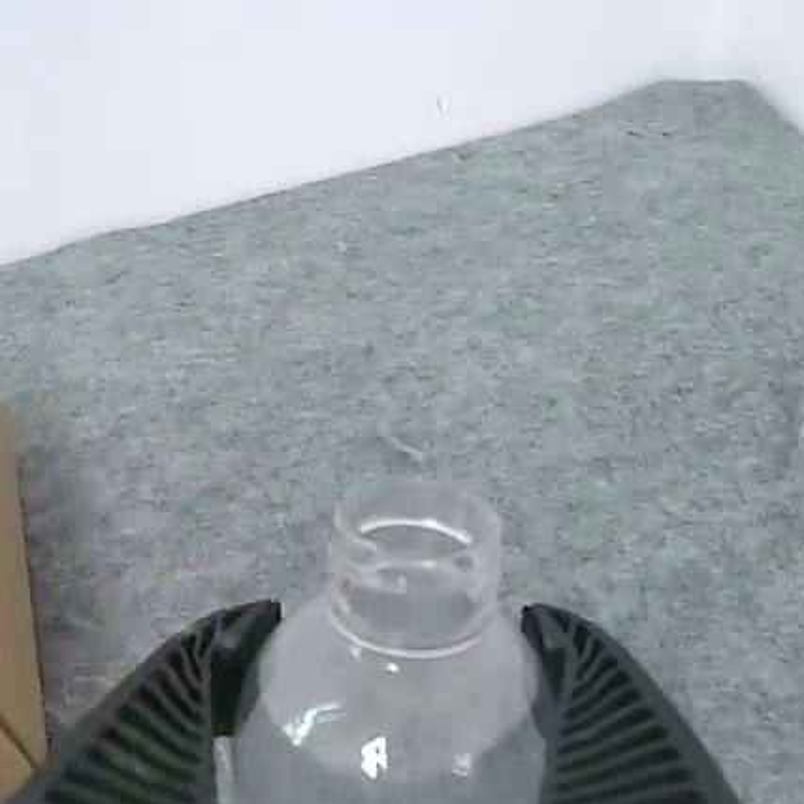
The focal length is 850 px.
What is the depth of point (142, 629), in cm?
29.1
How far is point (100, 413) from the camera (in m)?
0.365
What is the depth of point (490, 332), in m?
0.404
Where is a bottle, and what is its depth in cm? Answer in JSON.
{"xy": [388, 748], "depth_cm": 10.5}
